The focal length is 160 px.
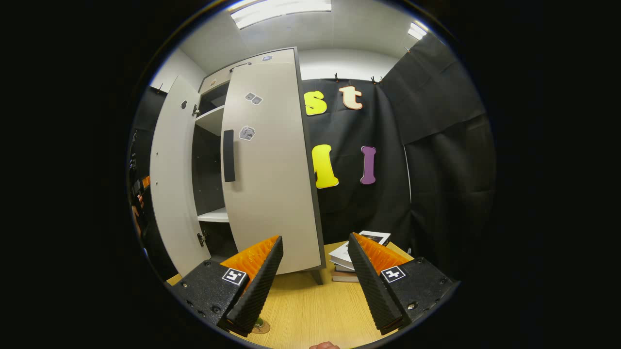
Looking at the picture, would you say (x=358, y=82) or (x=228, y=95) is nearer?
(x=228, y=95)

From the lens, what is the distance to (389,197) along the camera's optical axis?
40.89 inches

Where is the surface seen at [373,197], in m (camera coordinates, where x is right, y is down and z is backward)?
(0.441, 0.156, -1.019)

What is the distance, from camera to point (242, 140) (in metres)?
0.374

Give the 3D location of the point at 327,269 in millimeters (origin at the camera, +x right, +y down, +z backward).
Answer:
(71, 445, -549)

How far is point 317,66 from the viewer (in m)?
1.163

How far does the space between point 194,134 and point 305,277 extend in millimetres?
882

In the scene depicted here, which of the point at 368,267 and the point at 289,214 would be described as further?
the point at 289,214

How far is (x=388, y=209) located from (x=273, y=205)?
96.2cm

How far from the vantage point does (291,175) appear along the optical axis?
39.5cm

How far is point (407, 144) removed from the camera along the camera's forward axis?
3.386 ft

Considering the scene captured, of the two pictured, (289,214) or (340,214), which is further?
(340,214)

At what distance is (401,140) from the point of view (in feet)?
3.537

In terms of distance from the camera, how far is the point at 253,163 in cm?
37.7

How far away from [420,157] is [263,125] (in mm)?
1079

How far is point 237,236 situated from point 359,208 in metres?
0.842

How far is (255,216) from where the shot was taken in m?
0.364
